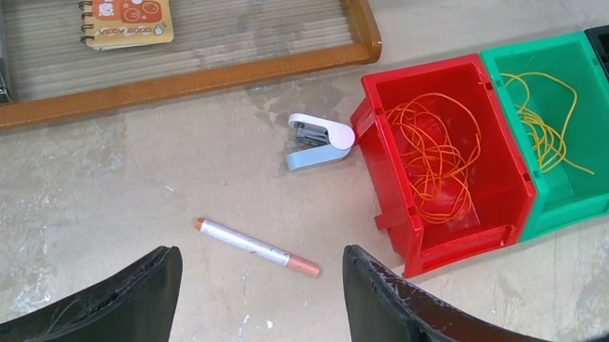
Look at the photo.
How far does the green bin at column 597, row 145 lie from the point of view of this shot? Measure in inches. 15.7 inches
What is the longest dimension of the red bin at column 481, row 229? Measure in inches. 7.1 inches
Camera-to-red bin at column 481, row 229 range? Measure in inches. 14.6 inches
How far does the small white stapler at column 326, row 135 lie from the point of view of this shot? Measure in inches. 15.6 inches
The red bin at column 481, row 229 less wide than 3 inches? no
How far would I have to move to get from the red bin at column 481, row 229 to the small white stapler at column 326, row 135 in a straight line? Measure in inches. 6.6 inches
